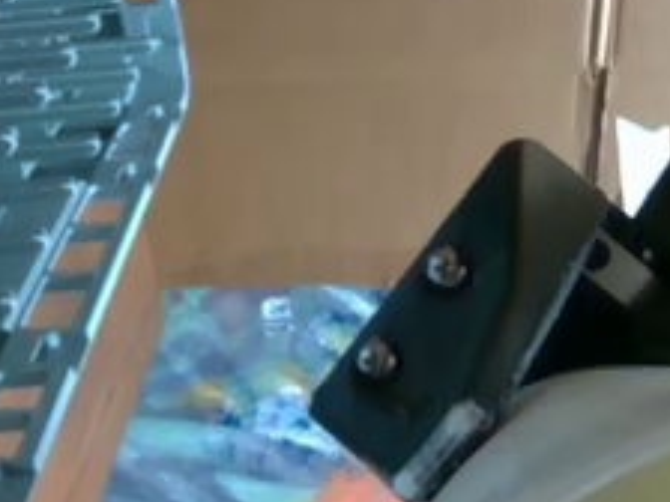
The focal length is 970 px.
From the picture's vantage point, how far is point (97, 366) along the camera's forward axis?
2.698 ft

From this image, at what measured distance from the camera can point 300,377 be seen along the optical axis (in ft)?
3.520

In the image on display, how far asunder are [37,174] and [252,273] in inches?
15.32

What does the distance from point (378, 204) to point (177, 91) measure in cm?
28.8

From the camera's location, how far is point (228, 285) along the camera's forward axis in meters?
1.030

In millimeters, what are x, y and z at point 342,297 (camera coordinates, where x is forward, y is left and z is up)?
(1032, -8, -51)

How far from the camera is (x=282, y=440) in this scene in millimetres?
1110

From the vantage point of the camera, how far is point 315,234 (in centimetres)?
100.0

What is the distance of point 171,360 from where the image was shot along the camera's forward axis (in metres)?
1.074

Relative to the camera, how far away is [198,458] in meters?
1.128

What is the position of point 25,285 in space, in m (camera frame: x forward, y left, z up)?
(0.531, 0.167, -0.019)

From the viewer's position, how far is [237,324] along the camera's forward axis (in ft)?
3.453

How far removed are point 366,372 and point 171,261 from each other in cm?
87.2

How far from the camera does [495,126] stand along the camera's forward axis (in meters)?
0.938

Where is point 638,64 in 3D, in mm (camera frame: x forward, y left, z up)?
(903, -278, 169)
